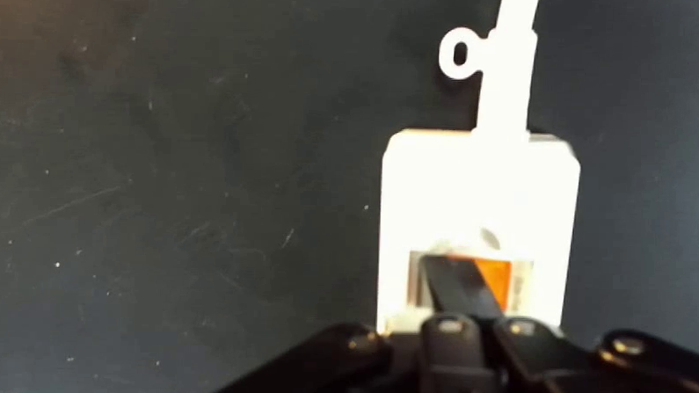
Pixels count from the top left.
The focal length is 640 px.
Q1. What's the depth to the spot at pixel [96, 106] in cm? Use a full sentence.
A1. The spot at pixel [96, 106] sits 22.4 centimeters from the camera.

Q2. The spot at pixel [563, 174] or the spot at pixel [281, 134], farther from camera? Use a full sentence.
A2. In this photo, of the spot at pixel [563, 174] and the spot at pixel [281, 134], the more distant one is the spot at pixel [281, 134].

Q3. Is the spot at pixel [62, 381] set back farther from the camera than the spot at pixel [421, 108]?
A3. Yes

